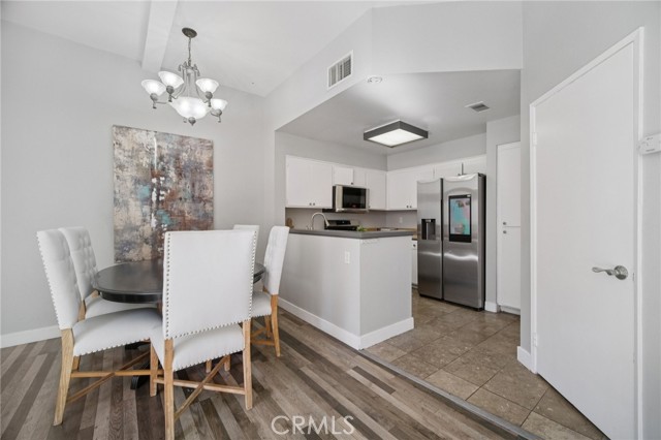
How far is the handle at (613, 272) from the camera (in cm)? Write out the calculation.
Opposite edges: (592, 267), (627, 277)
Actual size ≈ 19.3 cm
Apparent size = √((627 − 592)² + (277 − 267)²) = 36 px
Focal length ≈ 260 px
Depth = focal length × actual size ÷ apparent size = 260 × 19.3 ÷ 36 = 139.4 cm
